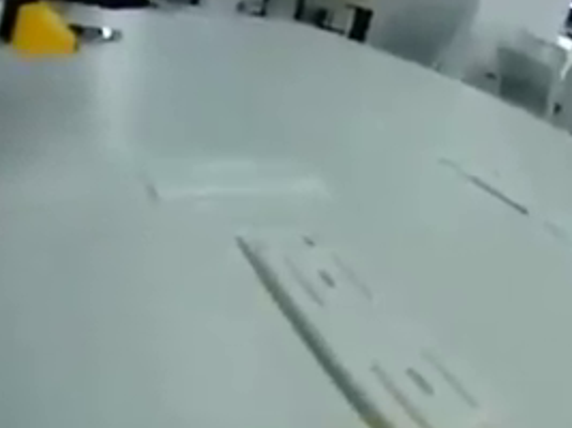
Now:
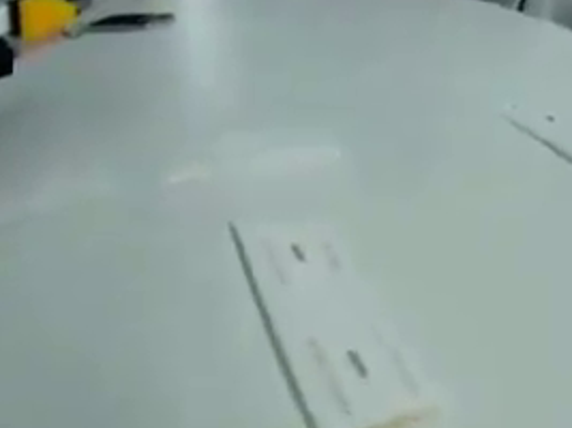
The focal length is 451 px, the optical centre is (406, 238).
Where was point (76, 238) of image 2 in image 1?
[63, 238]
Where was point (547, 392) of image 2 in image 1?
[560, 394]
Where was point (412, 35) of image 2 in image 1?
[354, 85]
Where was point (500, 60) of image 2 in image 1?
[439, 118]
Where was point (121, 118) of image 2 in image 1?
[87, 125]
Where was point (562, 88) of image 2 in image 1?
[499, 147]
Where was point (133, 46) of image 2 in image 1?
[83, 57]
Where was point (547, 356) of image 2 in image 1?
[551, 366]
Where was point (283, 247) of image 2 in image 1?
[298, 267]
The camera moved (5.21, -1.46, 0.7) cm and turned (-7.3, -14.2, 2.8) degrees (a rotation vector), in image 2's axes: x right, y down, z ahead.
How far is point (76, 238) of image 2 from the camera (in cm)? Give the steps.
Same point in image 1: (63, 238)
Lens distortion: too large to triangulate
Estimated depth ≈ 16.8 cm
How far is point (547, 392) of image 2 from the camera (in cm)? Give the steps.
Same point in image 1: (560, 394)
Lens distortion: too large to triangulate
Estimated depth ≈ 13.6 cm
